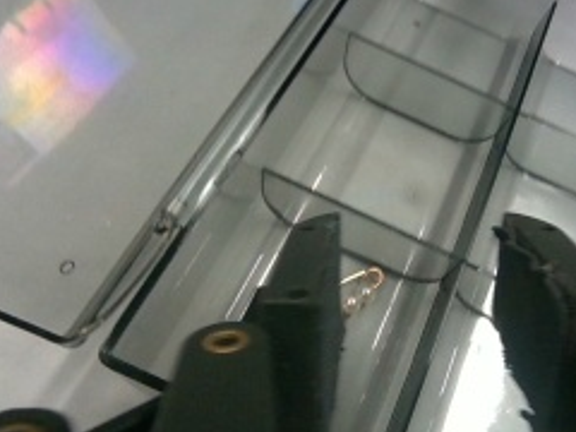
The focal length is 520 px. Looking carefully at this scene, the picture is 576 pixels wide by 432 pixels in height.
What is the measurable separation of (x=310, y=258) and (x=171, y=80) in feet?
0.393

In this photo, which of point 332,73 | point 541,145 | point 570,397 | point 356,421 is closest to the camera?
point 570,397

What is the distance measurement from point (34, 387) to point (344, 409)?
0.078m

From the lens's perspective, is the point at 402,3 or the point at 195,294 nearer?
the point at 195,294

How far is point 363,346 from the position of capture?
14.5 cm

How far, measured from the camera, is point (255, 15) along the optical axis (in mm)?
203

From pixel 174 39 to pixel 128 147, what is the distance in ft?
0.155

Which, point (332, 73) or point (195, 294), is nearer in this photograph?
point (195, 294)

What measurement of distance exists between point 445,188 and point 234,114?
8.0 cm

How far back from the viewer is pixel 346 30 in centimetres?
20.3

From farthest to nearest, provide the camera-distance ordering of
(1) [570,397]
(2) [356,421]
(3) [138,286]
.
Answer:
(2) [356,421]
(3) [138,286]
(1) [570,397]

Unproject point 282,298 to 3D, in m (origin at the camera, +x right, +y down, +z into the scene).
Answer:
(-0.001, 0.012, 0.077)

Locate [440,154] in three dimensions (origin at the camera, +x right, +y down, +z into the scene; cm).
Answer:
(5.3, -2.1, 17.7)

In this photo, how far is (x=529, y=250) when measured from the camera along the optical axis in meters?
0.085

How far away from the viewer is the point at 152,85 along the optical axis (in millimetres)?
186

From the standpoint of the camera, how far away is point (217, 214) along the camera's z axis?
164mm

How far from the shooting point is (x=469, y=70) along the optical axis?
0.197 m

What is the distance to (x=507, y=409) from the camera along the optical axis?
0.138m

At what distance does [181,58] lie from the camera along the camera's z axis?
0.192 meters

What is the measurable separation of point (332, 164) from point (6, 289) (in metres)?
0.099

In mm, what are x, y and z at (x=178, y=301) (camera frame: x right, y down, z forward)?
(-30, 24, 151)
